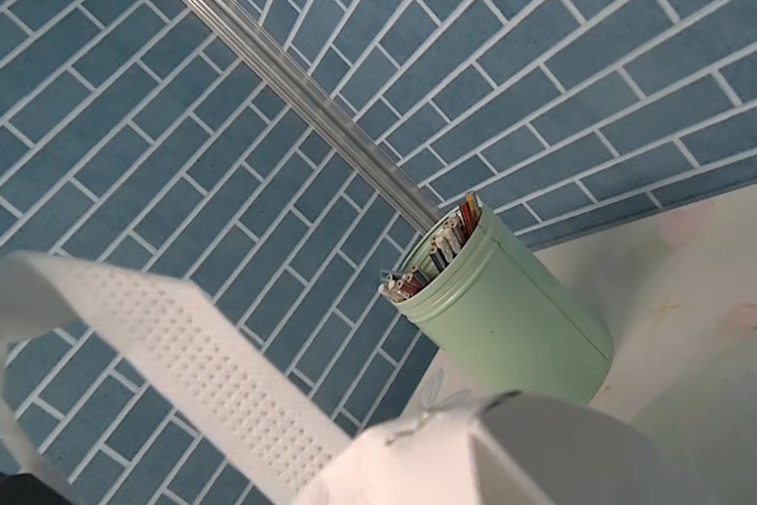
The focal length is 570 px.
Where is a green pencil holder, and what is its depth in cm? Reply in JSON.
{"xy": [499, 313], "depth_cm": 43.2}
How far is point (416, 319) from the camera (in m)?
0.45
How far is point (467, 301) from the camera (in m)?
0.43
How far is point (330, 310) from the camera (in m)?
0.77
